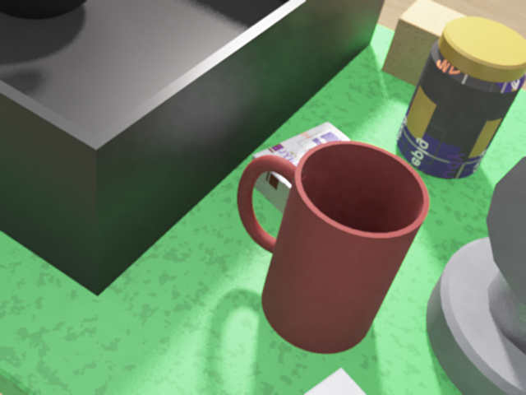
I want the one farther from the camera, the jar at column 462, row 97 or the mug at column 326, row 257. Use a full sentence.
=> Out of the jar at column 462, row 97 and the mug at column 326, row 257, the one further from the camera is the jar.
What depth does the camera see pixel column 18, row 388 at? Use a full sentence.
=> The distance from the camera to pixel column 18, row 388 is 0.361 meters.
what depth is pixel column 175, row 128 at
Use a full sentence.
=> The estimated depth of pixel column 175, row 128 from the camera is 0.384 meters.
